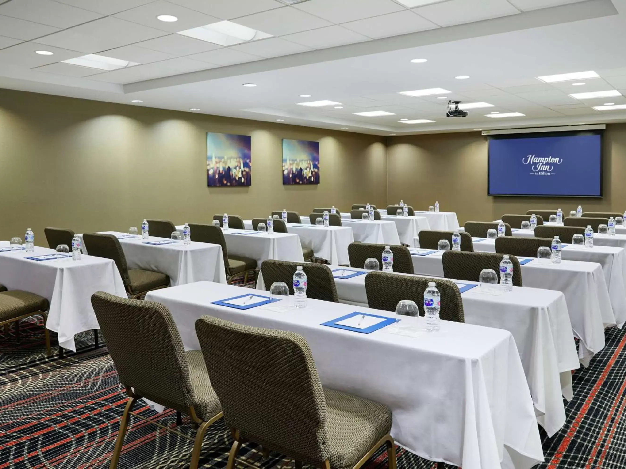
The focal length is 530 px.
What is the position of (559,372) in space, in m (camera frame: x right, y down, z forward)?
(1.52, 0.85, 3.20)

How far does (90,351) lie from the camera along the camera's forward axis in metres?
4.81

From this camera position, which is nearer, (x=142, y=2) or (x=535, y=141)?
(x=142, y=2)

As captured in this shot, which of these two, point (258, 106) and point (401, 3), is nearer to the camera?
point (401, 3)

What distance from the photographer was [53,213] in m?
8.74

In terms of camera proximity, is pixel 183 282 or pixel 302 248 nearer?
pixel 183 282

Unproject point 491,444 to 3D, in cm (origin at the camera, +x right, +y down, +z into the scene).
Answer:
(69, 81, 203)

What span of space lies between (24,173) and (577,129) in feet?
40.3

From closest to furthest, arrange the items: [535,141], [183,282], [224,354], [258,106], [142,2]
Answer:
[224,354]
[142,2]
[183,282]
[258,106]
[535,141]

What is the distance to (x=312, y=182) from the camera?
13.9 m

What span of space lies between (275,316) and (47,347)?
2.89 metres

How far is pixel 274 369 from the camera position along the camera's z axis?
1.90m

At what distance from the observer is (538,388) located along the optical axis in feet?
9.32

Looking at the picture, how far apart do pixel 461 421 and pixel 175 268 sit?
4.16 metres

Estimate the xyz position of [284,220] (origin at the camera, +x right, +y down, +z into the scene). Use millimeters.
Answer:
(-489, -247, 9160)

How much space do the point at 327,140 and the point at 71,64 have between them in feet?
27.3

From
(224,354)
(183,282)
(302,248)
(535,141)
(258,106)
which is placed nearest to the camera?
(224,354)

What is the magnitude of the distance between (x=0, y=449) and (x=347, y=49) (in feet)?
16.7

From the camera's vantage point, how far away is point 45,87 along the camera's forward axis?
7.94 meters

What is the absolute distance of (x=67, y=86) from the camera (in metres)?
7.88

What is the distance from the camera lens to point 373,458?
2869 millimetres

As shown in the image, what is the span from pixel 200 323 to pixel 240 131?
1029cm

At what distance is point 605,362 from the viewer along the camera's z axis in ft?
14.2
